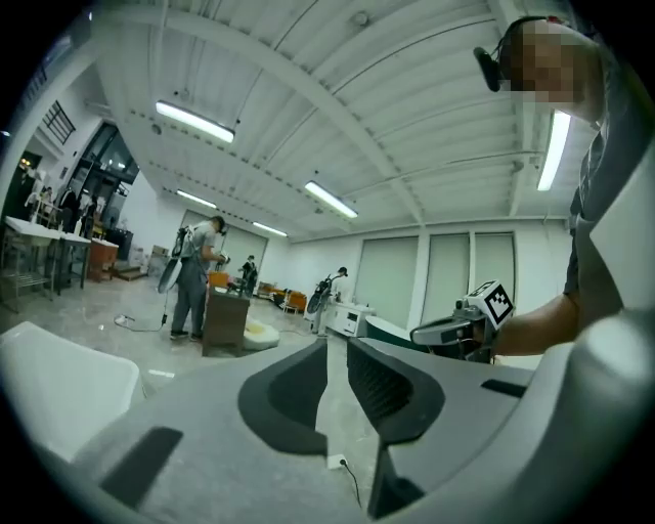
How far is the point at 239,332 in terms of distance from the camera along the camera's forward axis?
63.03 inches

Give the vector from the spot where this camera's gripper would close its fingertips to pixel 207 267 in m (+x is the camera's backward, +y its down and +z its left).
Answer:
(-1.496, 0.003, 1.551)

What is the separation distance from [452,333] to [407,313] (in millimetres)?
3171

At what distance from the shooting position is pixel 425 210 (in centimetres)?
275.8

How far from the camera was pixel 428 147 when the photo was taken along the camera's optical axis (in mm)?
1452

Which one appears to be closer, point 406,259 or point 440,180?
point 440,180

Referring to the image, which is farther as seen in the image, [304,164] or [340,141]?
[304,164]

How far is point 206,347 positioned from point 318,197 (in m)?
3.172

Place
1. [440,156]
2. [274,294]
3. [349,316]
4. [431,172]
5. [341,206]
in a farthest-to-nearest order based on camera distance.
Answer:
1. [274,294]
2. [349,316]
3. [341,206]
4. [431,172]
5. [440,156]

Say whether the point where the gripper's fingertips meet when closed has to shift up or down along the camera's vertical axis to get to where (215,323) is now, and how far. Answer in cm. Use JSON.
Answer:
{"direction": "down", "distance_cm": 61.9}

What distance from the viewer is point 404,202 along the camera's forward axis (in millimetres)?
2369

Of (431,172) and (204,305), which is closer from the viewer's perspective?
(204,305)

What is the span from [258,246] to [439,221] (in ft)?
18.752

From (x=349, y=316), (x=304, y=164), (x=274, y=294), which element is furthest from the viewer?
(x=274, y=294)

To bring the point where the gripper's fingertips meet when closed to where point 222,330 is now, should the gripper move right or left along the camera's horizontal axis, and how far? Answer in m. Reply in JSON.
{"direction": "left", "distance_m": 1.256}

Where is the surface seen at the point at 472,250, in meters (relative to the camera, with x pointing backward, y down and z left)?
(-2.355, -0.244, -2.633)

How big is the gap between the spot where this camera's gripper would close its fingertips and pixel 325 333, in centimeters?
385.0

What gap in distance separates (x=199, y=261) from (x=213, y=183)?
2.926 m

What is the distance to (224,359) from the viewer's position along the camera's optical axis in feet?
4.610

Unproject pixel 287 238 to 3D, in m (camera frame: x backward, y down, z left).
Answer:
(-5.930, -0.950, 1.803)

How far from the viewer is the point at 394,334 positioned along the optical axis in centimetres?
228.5

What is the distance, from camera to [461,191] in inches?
76.26

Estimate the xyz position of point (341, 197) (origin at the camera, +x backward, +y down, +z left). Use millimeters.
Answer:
(-2946, -1316, -166)

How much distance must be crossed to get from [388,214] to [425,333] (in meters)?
3.455

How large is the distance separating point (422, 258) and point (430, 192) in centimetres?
130.7

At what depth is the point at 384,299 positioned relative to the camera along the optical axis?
3375 millimetres

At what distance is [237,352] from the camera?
1.579m
